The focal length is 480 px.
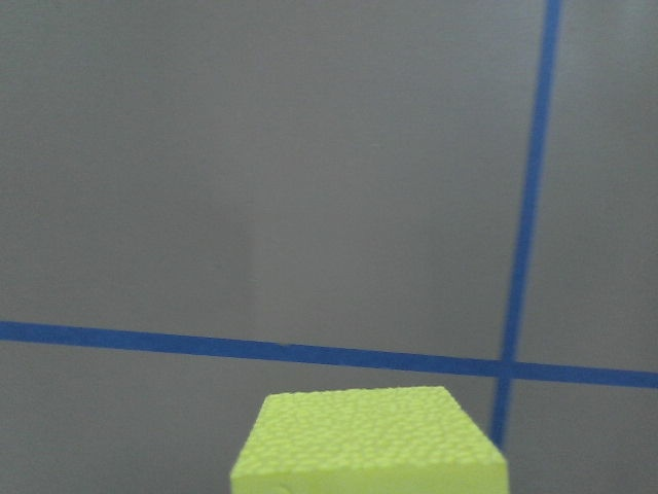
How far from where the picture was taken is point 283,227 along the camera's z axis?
28.3cm

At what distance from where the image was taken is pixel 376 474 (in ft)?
0.250

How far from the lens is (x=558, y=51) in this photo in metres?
0.296

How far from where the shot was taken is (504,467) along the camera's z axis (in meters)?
0.076

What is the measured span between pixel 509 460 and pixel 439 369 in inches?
2.93

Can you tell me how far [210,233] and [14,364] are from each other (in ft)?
0.434

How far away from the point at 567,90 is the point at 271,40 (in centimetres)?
18.5

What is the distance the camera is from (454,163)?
293mm

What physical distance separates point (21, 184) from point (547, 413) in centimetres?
34.5

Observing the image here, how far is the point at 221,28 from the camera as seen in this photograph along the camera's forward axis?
27.6 centimetres

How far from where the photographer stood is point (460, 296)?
29.6cm

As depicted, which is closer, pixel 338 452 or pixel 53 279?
pixel 338 452

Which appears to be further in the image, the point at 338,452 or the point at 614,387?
the point at 614,387

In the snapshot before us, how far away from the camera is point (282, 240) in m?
0.283

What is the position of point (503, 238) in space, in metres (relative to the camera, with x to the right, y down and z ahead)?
(0.108, -0.007, 0.297)

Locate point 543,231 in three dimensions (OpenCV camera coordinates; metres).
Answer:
(0.134, -0.011, 0.300)

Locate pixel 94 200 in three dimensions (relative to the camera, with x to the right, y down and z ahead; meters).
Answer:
(-0.134, -0.028, 0.272)

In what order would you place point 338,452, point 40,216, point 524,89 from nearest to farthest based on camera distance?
point 338,452 → point 40,216 → point 524,89

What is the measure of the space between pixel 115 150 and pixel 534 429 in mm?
306

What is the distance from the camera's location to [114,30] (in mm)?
271

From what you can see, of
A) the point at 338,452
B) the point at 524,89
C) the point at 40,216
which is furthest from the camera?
the point at 524,89

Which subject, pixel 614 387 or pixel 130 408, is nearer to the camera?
pixel 130 408

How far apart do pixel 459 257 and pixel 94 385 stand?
0.228 metres
